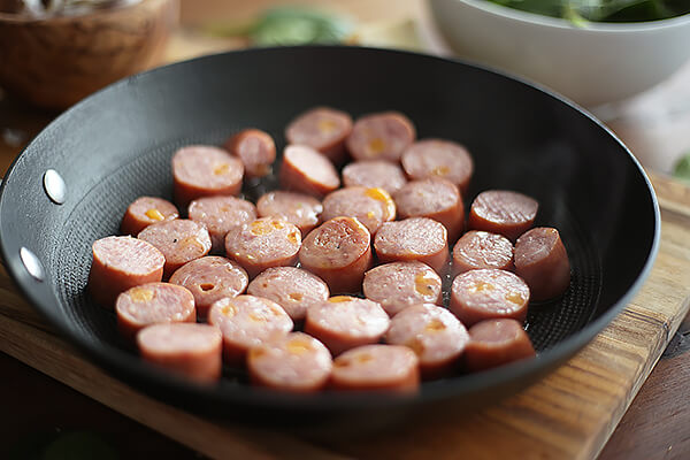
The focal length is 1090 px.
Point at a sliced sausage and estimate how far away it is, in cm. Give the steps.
Location: (376, 369)
Edges: (332, 370), (419, 369)
Size in the image = sqrt((419 - 332)**2 + (370 - 369)**2) = 87 px
Actual size ~ 3.0 cm
Depth = focal length * actual size / size in the image = 1090 * 3.0 / 87 = 37.6 cm
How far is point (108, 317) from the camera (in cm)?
43.3
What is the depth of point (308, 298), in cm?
43.5
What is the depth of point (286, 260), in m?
0.46
